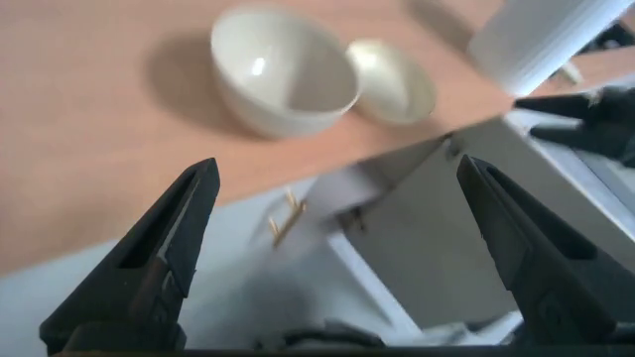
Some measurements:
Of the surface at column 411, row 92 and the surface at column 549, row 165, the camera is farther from the surface at column 549, row 165.
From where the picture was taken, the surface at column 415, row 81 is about 45.2cm away.
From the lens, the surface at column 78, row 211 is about 20.2cm away.
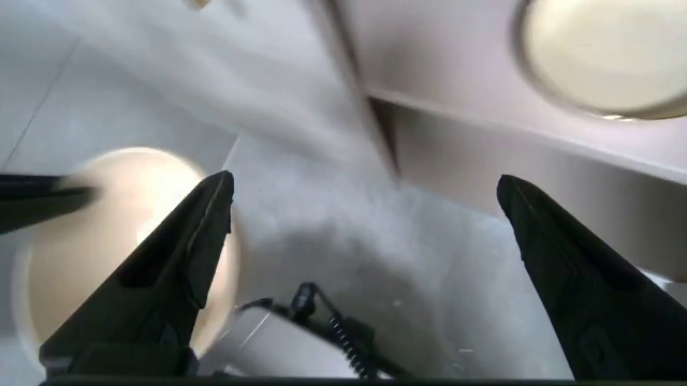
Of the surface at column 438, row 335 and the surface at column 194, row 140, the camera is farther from the surface at column 194, row 140.
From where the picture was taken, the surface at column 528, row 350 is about 58.1cm away.
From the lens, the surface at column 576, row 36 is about 24.8cm away.
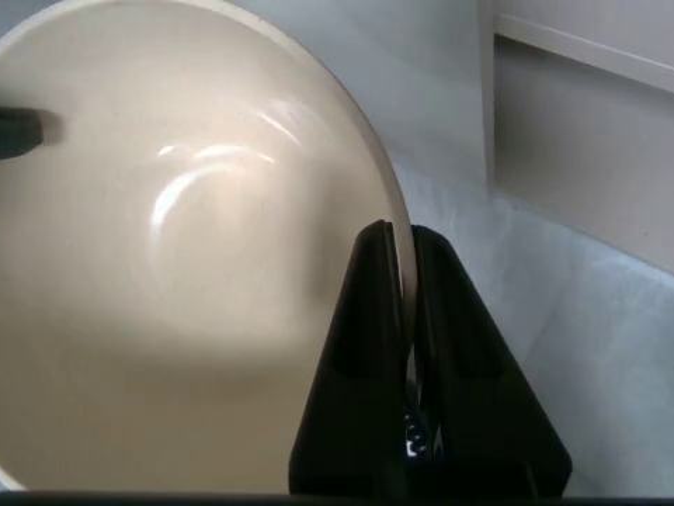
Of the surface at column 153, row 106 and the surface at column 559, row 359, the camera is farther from the surface at column 559, row 359.
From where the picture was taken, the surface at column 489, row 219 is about 61.3cm away.
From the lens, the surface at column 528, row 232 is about 59.3cm away.
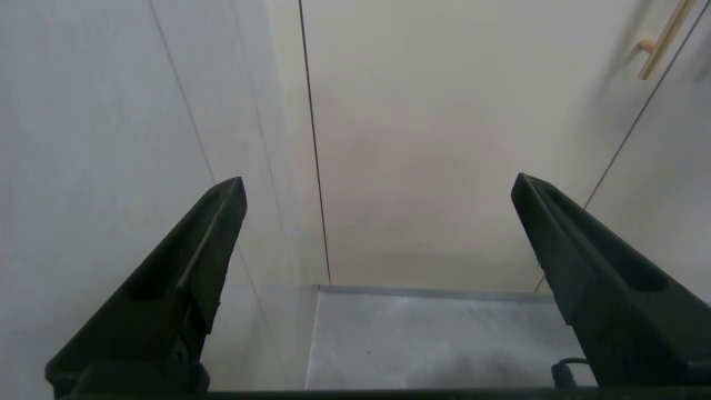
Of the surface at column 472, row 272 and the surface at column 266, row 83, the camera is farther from the surface at column 472, row 272.
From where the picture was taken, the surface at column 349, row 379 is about 67.5cm away.
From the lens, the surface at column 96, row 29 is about 16.1cm away.
